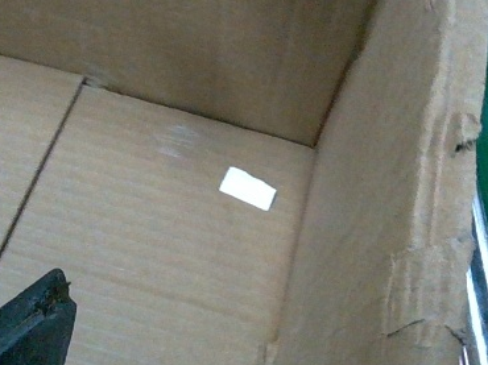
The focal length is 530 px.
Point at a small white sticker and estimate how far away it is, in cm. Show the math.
Location: (242, 186)
Edge pixels: (225, 178), (273, 199)
Size in pixels = √((273 − 225)² + (199 − 178)²) = 52 px
Actual size ≈ 3.0 cm
Distance from the camera = focal length × actual size ÷ size in pixels = 530 × 3.0 ÷ 52 = 30.6 cm
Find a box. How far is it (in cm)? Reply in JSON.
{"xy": [112, 25], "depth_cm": 27.0}
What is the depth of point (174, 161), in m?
0.304
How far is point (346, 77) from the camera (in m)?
0.252
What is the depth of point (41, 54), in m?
0.312
